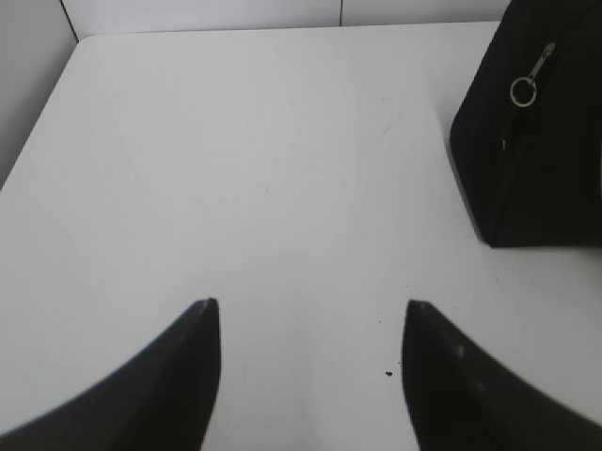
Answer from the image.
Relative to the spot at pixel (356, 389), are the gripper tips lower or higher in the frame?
higher

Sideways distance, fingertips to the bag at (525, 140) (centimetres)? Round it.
right by 15cm

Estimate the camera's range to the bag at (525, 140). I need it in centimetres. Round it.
32cm

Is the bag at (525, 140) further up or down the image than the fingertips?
up

